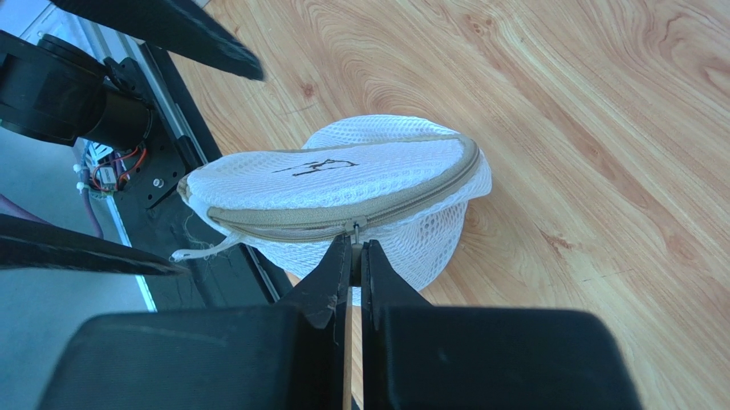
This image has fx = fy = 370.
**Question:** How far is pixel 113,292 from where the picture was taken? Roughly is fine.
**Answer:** It's about 41 cm away.

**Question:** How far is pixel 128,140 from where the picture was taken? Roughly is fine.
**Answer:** It's about 40 cm away.

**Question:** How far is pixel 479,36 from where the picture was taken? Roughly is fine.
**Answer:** It's about 32 cm away.

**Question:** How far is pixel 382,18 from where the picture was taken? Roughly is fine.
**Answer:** It's about 35 cm away.

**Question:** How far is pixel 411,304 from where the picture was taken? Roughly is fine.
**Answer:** It's about 8 cm away.

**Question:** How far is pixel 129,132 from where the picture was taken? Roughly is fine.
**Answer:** It's about 40 cm away.

